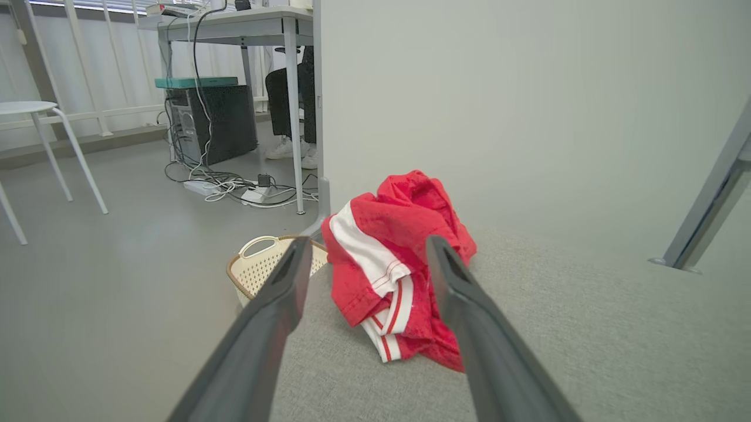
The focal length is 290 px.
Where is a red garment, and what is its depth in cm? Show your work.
Pixel: (376, 233)
Edge pixels: (385, 362), (406, 175)
Span in pixels = sqrt((406 - 385)**2 + (362 - 175)**2) = 188 px
Actual span ~ 17.3 cm
Depth = focal length * actual span / span in pixels = 290 * 17.3 / 188 = 26.7 cm
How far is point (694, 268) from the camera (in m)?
0.64
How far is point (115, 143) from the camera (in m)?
2.09
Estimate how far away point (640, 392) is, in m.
0.22
